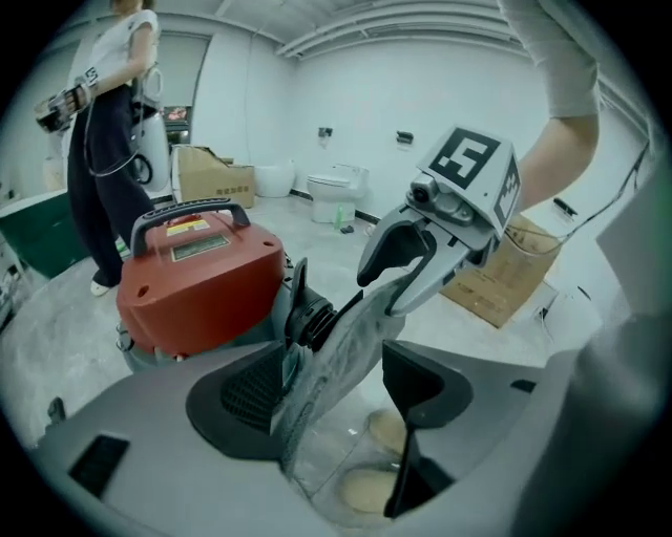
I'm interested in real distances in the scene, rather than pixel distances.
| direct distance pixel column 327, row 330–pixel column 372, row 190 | 2.1 m |
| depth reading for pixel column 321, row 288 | 0.8 m |
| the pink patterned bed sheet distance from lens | no pink patterned bed sheet in this image |
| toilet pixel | column 338, row 194 |
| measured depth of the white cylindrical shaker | white cylindrical shaker not visible |
